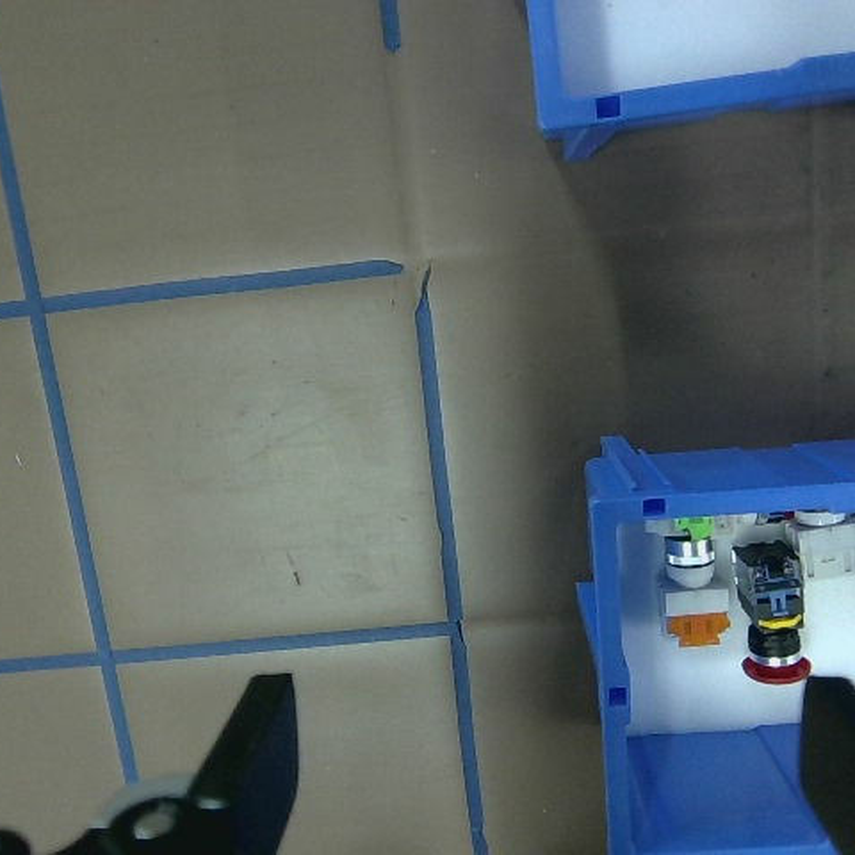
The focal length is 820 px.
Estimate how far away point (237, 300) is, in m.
0.506
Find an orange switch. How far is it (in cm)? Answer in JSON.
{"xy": [697, 631], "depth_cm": 47.4}
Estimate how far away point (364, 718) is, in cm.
56.1
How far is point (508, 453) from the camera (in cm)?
51.9
